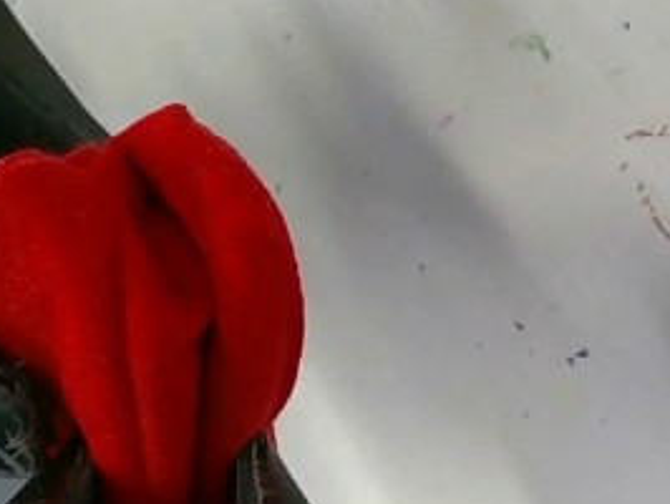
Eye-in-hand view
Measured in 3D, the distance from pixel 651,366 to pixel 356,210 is 88 mm.
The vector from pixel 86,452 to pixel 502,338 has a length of 134 mm.
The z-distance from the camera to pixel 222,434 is 126 mm.
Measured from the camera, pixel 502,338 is 243 mm away.
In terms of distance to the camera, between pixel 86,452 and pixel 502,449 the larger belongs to pixel 502,449.
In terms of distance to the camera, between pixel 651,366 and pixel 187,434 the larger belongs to pixel 651,366.
